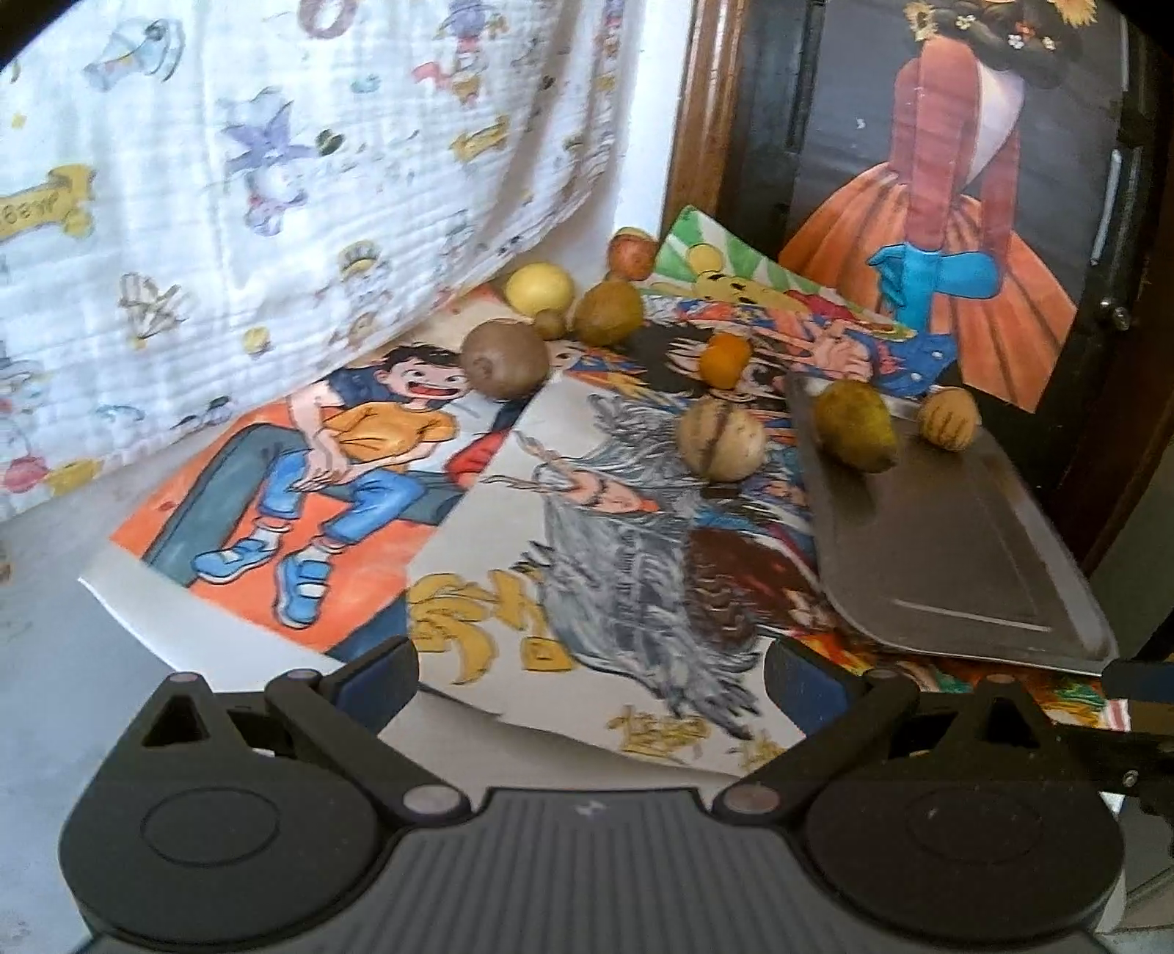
Moving the yellow-green fruit seen at <853, 425> which way, right or left, would make it more off-centre in the picture? right
From the camera's view, can you rule out the yellow-green fruit seen at <853, 425> being to the right of the brown kiwi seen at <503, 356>? no
